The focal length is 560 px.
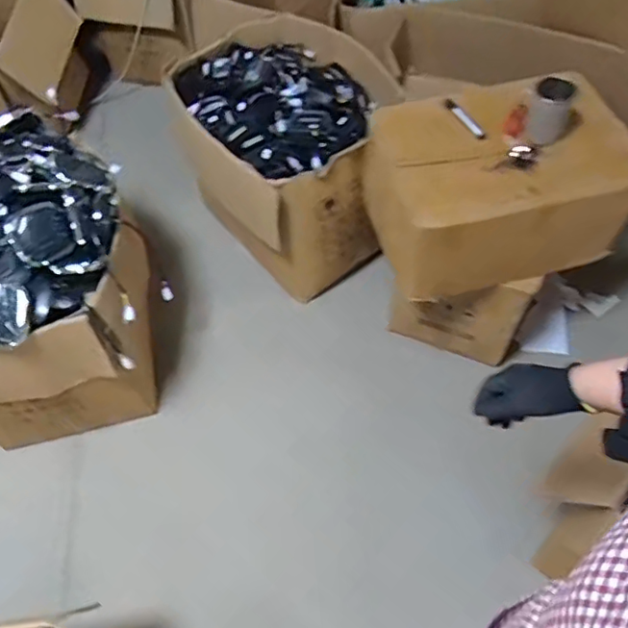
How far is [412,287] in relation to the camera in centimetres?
132.4

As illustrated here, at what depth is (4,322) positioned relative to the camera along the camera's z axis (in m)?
1.08

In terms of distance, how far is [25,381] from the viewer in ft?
4.00

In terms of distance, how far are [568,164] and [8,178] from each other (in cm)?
109.7

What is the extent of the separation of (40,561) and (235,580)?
1.659 ft

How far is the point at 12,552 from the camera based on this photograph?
131.9cm

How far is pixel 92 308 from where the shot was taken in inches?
44.87

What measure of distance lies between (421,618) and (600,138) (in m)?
1.37

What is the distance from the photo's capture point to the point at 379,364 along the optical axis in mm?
1729

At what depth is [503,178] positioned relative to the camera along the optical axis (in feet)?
3.73

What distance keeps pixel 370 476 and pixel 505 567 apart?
487 millimetres

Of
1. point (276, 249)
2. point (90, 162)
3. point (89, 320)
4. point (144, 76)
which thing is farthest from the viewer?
point (144, 76)

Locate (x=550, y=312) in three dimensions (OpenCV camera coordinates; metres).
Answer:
(0.691, 0.001, 1.626)

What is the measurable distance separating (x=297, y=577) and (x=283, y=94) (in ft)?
4.32

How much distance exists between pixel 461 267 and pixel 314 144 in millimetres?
497

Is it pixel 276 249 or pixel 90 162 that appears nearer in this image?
pixel 90 162

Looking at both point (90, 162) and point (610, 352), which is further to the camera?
point (610, 352)

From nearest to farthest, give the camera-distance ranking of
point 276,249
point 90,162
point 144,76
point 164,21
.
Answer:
point 90,162 → point 276,249 → point 164,21 → point 144,76

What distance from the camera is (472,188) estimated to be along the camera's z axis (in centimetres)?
113.4

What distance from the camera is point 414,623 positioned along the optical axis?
1592mm

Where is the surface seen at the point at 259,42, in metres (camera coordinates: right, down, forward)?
(-0.161, -0.794, 1.736)

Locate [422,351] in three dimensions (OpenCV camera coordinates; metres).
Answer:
(0.326, 0.118, 1.660)
